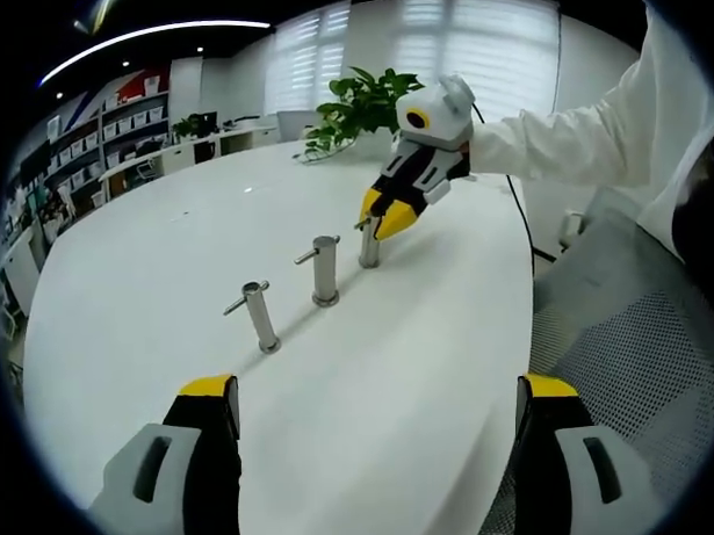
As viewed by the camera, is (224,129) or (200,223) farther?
(224,129)

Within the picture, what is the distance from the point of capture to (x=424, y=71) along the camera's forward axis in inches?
71.50

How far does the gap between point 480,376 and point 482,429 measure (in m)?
0.049

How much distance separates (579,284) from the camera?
0.659ft

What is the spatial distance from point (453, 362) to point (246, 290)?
0.171 metres

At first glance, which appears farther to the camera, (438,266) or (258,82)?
(258,82)

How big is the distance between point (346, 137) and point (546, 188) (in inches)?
78.71

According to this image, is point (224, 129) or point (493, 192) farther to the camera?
point (224, 129)

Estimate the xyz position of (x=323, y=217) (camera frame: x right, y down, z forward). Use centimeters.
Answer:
(-5.5, -8.1, 39.4)

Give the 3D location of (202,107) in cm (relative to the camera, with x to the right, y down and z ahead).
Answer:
(-318.1, -322.7, 344.0)

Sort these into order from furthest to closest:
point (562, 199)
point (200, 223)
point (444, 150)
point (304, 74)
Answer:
point (304, 74), point (562, 199), point (200, 223), point (444, 150)

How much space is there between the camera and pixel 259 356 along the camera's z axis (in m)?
0.180

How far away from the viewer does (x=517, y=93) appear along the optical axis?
1.436 m

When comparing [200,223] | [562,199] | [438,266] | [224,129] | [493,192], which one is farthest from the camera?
[224,129]

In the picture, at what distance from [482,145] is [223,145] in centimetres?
399.9

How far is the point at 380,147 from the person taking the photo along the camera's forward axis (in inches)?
30.99

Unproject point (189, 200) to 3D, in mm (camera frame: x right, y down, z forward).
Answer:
(-392, -157, 461)

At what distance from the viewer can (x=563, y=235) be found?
1.268 m

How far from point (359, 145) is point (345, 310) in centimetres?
71.5

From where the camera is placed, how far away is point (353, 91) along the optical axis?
2.302ft

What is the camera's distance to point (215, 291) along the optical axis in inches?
9.28

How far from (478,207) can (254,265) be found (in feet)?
1.613

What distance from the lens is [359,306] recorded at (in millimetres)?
236
